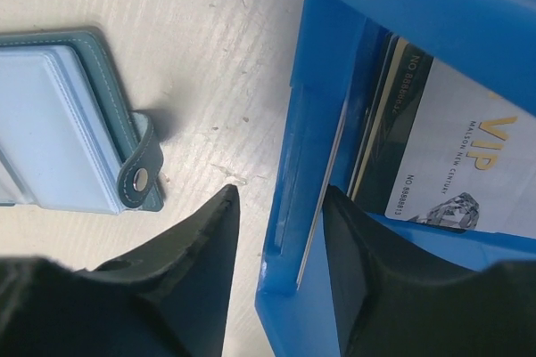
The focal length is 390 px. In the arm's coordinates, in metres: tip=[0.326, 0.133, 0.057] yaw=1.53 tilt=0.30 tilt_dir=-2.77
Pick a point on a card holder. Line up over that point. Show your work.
Card holder: at (26, 134)
Spot straight below the gripper: (280, 192)
Offset right in the picture ≈ -0.131 m
Offset up in the picture ≈ -0.002 m
Picture right, in the arm's axes = (cos(yaw), sin(yaw)) = (cos(1.53), sin(1.53)) = (0.041, 0.999)
Picture up, in the arm's axes = (-sin(yaw), cos(yaw)) = (-0.999, 0.041)
Move = offset right × picture right + offset up × picture up = -0.131 × (0.041, 0.999) + (-0.002) × (-0.999, 0.041) = (-0.003, -0.131) m
Target = tip + move = (0.326, 0.133) + (-0.003, -0.131) = (0.323, 0.002) m
Length of the move = √((-0.003)² + (-0.131)²) = 0.131 m
Lined up already (within 0.02 m)? 0.131 ≥ 0.02, so no
